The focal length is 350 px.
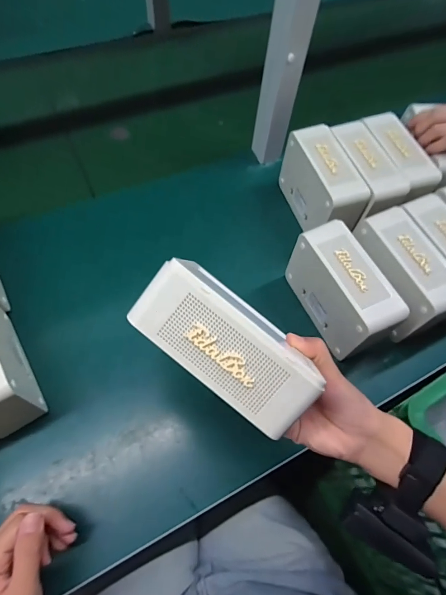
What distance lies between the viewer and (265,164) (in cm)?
58.2

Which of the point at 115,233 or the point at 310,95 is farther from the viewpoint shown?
the point at 310,95

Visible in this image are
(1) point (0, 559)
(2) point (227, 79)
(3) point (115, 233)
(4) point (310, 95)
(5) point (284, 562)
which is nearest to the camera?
(1) point (0, 559)

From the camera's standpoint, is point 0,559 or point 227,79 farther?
point 227,79

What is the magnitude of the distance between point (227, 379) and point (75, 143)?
0.526 m

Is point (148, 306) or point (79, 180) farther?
point (79, 180)

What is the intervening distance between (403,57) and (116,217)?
810 mm

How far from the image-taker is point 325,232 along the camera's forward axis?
0.407 m

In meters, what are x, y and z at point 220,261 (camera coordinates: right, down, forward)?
(-0.003, -0.058, 0.577)

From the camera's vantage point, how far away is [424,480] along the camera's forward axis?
280 millimetres

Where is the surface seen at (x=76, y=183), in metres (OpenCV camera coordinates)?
(-0.234, -0.181, 0.565)

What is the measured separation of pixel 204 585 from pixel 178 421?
19.9 centimetres

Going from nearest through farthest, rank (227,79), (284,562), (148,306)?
(148,306), (284,562), (227,79)

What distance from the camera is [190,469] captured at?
1.285ft

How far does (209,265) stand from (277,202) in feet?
0.485

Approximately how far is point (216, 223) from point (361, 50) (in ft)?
2.247

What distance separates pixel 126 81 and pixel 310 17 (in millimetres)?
500

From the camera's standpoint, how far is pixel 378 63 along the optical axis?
873 mm

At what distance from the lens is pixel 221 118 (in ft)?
2.209

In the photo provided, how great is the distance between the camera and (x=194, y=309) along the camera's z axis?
0.240 m

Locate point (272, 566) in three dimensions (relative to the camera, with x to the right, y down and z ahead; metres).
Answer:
(0.060, 0.326, 0.430)

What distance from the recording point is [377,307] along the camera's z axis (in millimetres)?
364

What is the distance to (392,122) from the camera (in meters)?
0.500
